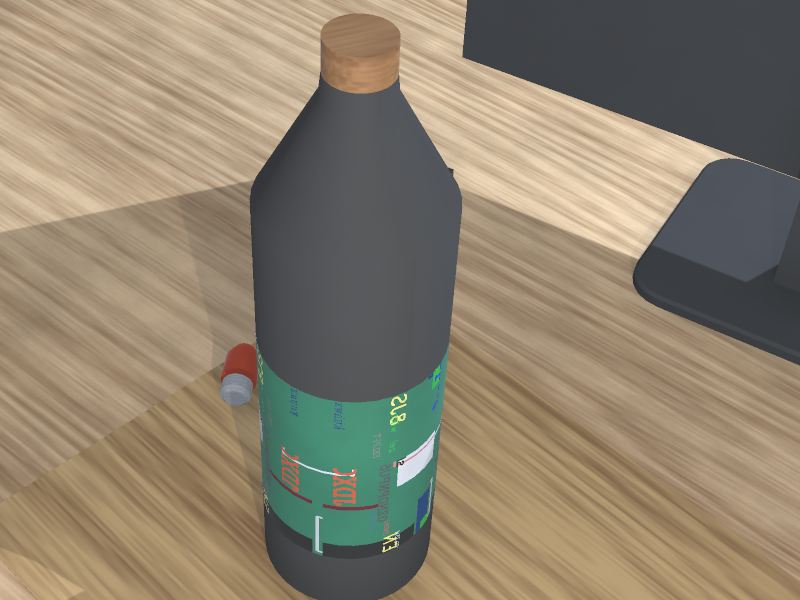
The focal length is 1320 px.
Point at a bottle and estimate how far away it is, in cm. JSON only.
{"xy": [352, 323], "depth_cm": 53.7}
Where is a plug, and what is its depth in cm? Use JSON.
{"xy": [239, 375], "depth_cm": 76.2}
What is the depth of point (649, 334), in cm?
82.9
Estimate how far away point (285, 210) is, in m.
0.520
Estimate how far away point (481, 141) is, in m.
0.966
